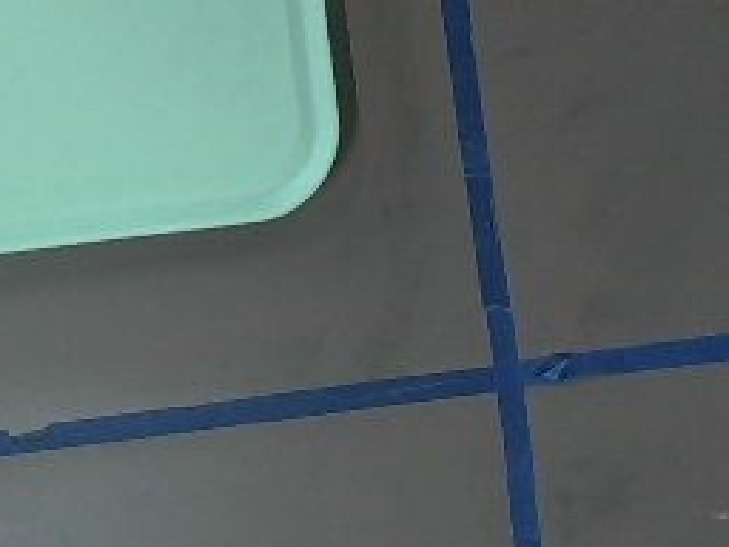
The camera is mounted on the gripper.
Input: So how far is the point at x=212, y=21 from the point at x=197, y=41? Give it in m.
Output: around 0.009 m
Input: what depth is the point at x=212, y=21 at
Give it in m.
Output: around 0.493 m
Input: What depth does the camera see the point at x=98, y=457 at? Give it in m.
Output: around 0.501 m
Input: Depth of the point at x=197, y=41 from the viewer? Give it in m.
Output: around 0.494 m
Input: Give an estimate of the distance between the point at x=531, y=274 and the point at x=303, y=499. Give it in m.
Output: around 0.121 m
Input: How far back from the lens is the point at x=531, y=274? Give it in m.
Output: around 0.499 m
Input: How far from the camera would you say the point at x=394, y=75 is? Give it in m.
Output: around 0.495 m
